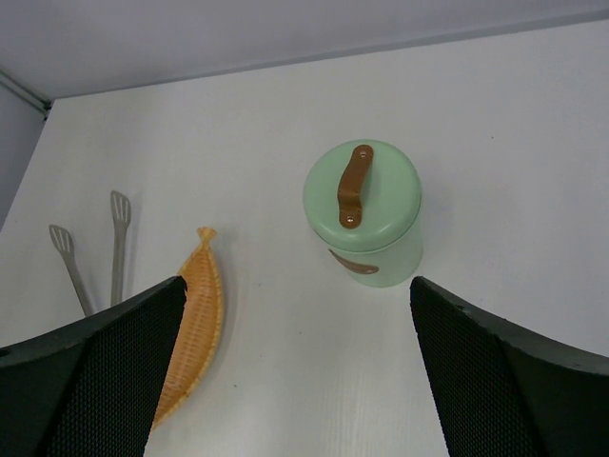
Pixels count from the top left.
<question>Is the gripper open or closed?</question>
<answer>It is open.</answer>
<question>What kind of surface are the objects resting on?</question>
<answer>They are resting on a plain, pale white or grey flat surface.</answer>
<question>depth of the spot near <353, 186>
Reply in plain English.</question>
<answer>Estimated at 31.6 cm.</answer>
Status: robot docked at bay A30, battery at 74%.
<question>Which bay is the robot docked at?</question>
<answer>Bay A30</answer>
<question>Please identify which of the point at <553, 410> and the point at <470, 332> is nearest the camera. Reply in plain English.</question>
<answer>Pretty sure it's the point at <553, 410>.</answer>
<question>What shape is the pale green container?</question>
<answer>It is a cylinder with a round lid.</answer>
<question>What depth would a depth sensor at the camera report for the orange woven leaf-shaped tray near <189, 328>? Reply in plain English.</question>
<answer>Depth: 51.6 cm.</answer>
